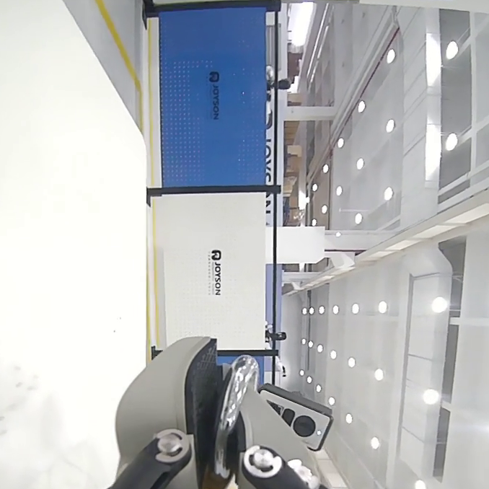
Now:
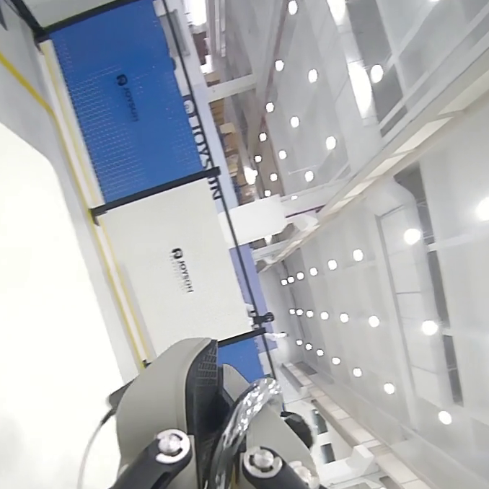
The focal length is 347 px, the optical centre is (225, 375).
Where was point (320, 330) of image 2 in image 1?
[325, 367]
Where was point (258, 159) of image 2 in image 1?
[314, 188]
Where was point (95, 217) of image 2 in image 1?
[149, 197]
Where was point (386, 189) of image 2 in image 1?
[428, 253]
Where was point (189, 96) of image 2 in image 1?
[272, 109]
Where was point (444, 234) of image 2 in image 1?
[471, 312]
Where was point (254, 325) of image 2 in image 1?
[267, 344]
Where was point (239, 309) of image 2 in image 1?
[258, 324]
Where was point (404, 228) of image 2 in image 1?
[434, 295]
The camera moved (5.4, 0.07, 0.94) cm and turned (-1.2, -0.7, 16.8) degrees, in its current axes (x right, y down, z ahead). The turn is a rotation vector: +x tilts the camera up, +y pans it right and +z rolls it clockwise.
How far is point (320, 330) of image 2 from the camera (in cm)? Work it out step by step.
Same point in image 1: (325, 367)
Lens distortion: small
With the camera's turn undone = (325, 367) rotated by (1.2, 0.7, -16.8) degrees = (322, 330)
Disparity in x = 322 − 320 = 2 px, too small to triangulate
Estimated depth ≈ 735.8 cm
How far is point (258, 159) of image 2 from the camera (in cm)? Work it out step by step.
Same point in image 1: (314, 188)
Lens distortion: small
With the camera's turn undone = (314, 188) rotated by (1.2, 0.7, -16.8) degrees = (260, 159)
Disparity in x = 260 − 258 = 2 px, too small to triangulate
Estimated depth ≈ 680.5 cm
